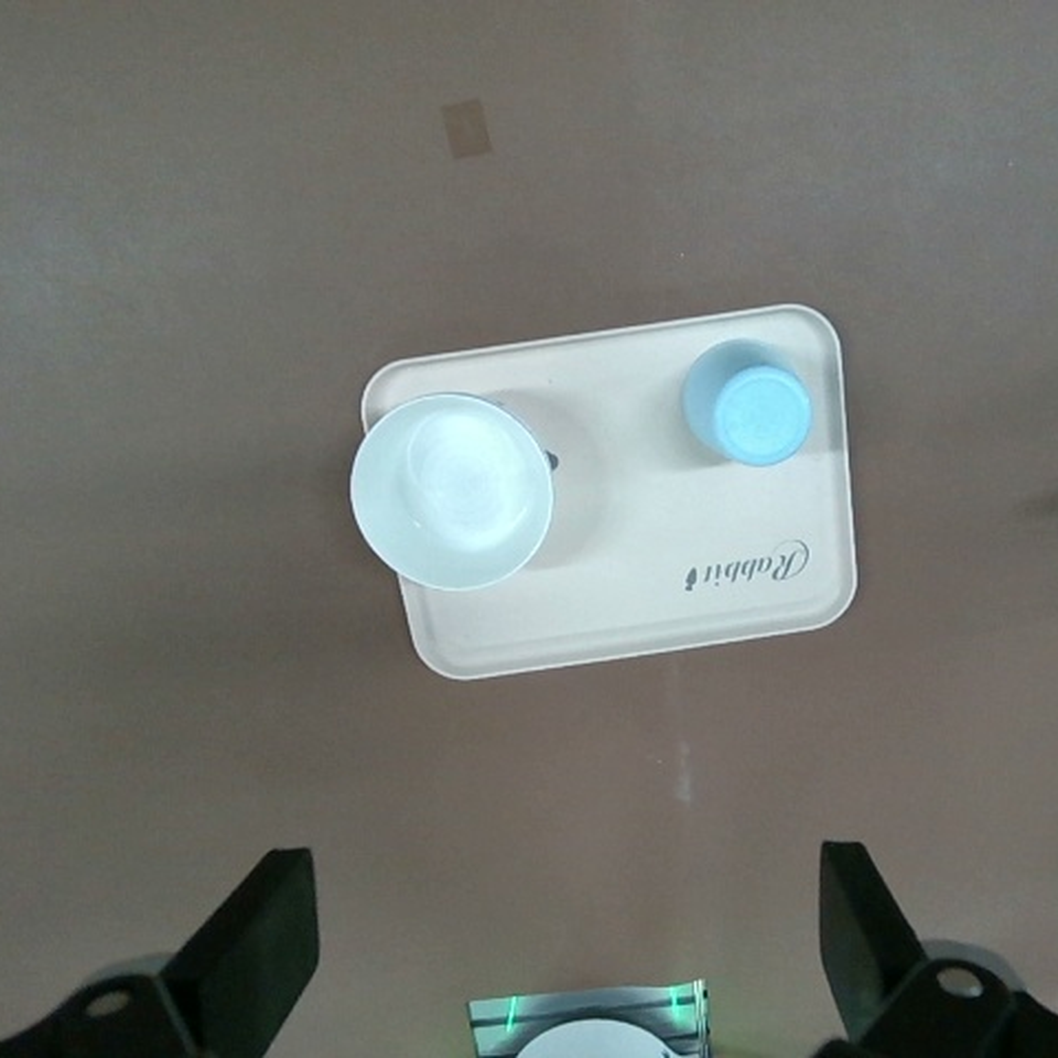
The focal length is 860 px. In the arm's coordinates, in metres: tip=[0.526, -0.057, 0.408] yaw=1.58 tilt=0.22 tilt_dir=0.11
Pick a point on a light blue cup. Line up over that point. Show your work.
Light blue cup: at (743, 402)
Going straight down, the gripper lands at: (594, 444)
Gap right in the picture ≈ 0.083 m
Gap up in the picture ≈ 0.038 m
Picture right, in the arm's axes = (cos(yaw), sin(yaw)) = (cos(1.58), sin(1.58)) = (-0.009, 1.000)
Picture up, in the arm's axes = (-sin(yaw), cos(yaw)) = (-1.000, -0.009)
Move = gap right · picture right + gap up · picture up = 0.083 · (-0.009, 1.000) + 0.038 · (-1.000, -0.009) = (-0.039, 0.083) m
Goal = tip + move = (0.526, -0.057) + (-0.039, 0.083) = (0.487, 0.026) m
Distance to move = √((-0.039)² + 0.083²) = 0.092 m
Lined up before the move (within 0.02 m)? 0.092 ≥ 0.02, so no
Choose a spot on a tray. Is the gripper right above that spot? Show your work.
Tray: at (675, 549)
Going straight down, the gripper lands at: (594, 444)
Gap right in the picture ≈ 0.052 m
Gap up in the picture ≈ -0.073 m
Picture right, in the arm's axes = (cos(yaw), sin(yaw)) = (cos(1.58), sin(1.58)) = (-0.009, 1.000)
Picture up, in the arm's axes = (-sin(yaw), cos(yaw)) = (-1.000, -0.009)
Move = gap right · picture right + gap up · picture up = 0.052 · (-0.009, 1.000) + (-0.073) · (-1.000, -0.009) = (0.073, 0.053) m
Goal = tip + move = (0.526, -0.057) + (0.073, 0.053) = (0.599, -0.004) m
Distance to move = √(0.073² + 0.053²) = 0.090 m
Lined up (within 0.02 m)? 0.090 ≥ 0.02, so no
